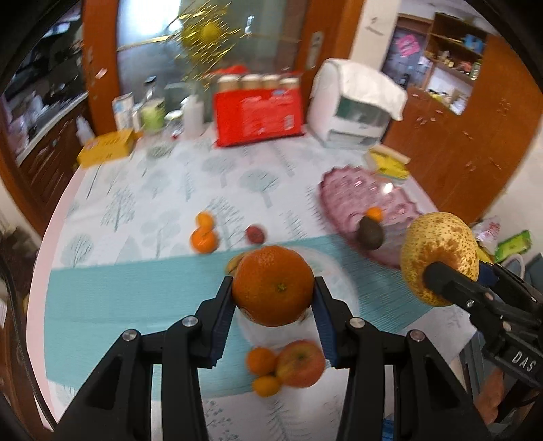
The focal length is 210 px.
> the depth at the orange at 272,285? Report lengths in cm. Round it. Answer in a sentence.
The camera is separated from the orange at 272,285 by 10 cm.
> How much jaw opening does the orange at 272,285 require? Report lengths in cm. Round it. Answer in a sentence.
The estimated width of the orange at 272,285 is 4 cm.
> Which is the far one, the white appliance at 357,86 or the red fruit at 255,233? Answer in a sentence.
Comparing the red fruit at 255,233 and the white appliance at 357,86, the more distant object is the white appliance.
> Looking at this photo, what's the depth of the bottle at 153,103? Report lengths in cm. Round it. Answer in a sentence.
From the viewpoint of this photo, the bottle at 153,103 is 45 cm away.
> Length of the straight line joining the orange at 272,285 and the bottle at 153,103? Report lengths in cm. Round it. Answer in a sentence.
A straight line from the orange at 272,285 to the bottle at 153,103 would be 63 cm long.
